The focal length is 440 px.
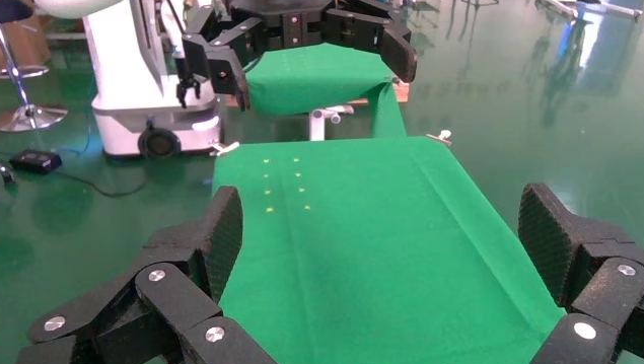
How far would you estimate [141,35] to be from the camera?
202.5cm

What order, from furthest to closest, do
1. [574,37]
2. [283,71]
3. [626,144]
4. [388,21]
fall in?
[574,37], [626,144], [283,71], [388,21]

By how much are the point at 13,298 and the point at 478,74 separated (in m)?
2.890

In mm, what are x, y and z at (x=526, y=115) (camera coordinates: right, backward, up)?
(1238, -2573, 404)

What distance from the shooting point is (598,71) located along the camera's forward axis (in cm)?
308.7

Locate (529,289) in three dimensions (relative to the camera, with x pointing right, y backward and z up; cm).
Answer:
(34.9, -72.0, -18.1)

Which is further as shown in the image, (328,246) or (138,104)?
(138,104)

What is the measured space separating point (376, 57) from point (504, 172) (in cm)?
89.6

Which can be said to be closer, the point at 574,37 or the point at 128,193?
the point at 128,193

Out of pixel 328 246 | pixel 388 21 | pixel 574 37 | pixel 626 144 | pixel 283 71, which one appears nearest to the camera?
pixel 388 21

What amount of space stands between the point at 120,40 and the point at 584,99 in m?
2.679

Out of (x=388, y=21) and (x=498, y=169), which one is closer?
(x=388, y=21)

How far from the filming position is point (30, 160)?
2.101 meters

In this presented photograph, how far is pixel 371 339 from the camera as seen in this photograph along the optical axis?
2.166 feet

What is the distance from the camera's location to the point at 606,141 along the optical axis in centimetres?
229.6

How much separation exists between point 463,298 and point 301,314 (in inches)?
10.42

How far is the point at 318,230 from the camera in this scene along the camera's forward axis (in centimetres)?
86.9

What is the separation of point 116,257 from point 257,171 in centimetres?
88.2

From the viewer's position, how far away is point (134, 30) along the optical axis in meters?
1.978

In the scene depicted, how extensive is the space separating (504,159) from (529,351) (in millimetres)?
1738

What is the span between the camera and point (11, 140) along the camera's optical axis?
2.380 meters

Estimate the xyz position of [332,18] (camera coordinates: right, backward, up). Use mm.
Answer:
(8, -316, 118)

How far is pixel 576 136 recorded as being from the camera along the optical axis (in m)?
2.361
